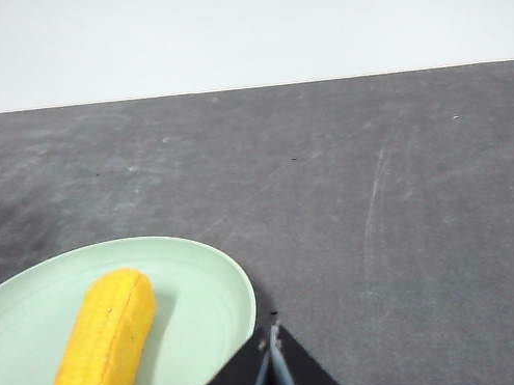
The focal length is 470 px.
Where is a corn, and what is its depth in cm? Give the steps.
Location: (105, 348)
Opposite edges: (68, 342), (140, 363)
Apparent size = sqrt((140 - 68)**2 + (363 - 342)**2) = 75 px
Real size ~ 4.1 cm
Depth = focal length * real size / apparent size = 470 * 4.1 / 75 = 25.7 cm
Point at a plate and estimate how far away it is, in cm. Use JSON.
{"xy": [226, 274], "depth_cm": 32.1}
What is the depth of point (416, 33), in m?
0.694
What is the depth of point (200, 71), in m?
0.748
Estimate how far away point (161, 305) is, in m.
0.329
